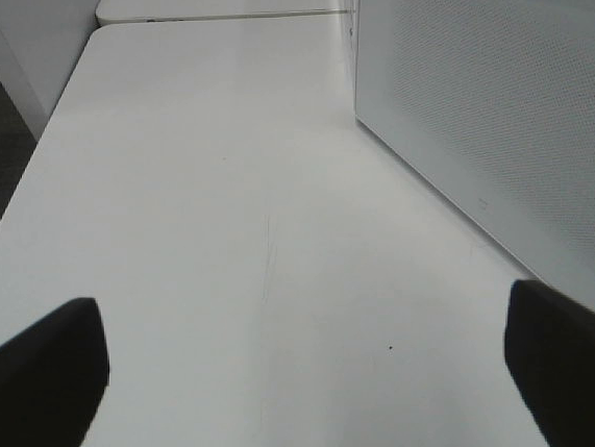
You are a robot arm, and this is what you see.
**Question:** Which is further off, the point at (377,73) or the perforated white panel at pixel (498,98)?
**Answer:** point at (377,73)

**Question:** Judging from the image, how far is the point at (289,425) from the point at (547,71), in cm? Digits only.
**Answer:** 27.9

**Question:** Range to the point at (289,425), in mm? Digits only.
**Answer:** 353

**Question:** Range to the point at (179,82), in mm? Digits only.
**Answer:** 616

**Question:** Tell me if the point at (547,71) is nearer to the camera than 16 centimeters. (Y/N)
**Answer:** N

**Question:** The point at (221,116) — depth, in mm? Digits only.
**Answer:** 571

